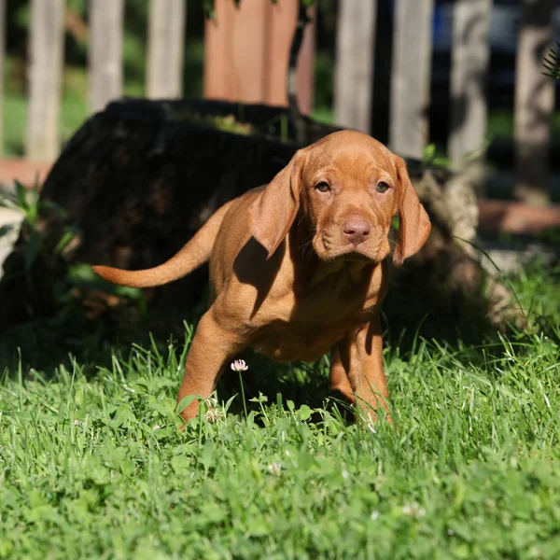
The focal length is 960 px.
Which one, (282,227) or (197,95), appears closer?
(282,227)

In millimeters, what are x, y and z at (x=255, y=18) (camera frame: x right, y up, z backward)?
(-172, 1816, -6688)

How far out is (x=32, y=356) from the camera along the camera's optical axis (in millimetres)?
4457

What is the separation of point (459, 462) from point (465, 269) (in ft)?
7.79

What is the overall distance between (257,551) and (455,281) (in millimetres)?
2781

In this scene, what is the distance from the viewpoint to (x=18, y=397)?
12.0ft

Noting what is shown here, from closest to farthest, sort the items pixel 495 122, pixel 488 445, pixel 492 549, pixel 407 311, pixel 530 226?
1. pixel 492 549
2. pixel 488 445
3. pixel 407 311
4. pixel 530 226
5. pixel 495 122

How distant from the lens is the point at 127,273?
11.7ft

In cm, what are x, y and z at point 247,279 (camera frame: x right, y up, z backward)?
(-11, 0, -319)

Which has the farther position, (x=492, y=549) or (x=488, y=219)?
(x=488, y=219)

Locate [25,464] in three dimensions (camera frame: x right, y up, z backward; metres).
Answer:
(-0.77, -0.56, -2.91)

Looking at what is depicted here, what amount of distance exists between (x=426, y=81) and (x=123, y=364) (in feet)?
13.0

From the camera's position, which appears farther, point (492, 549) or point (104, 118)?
point (104, 118)

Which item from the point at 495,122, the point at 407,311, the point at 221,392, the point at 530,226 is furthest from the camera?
the point at 495,122

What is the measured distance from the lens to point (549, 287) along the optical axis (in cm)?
500

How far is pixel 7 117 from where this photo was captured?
15.5 metres

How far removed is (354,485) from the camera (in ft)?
8.27

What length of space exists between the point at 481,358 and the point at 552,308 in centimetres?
84

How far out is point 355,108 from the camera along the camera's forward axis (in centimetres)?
710

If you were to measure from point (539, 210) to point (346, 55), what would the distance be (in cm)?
179

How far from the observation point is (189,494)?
254 cm

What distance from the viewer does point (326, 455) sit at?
286cm

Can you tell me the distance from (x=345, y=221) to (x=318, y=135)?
2.67 meters
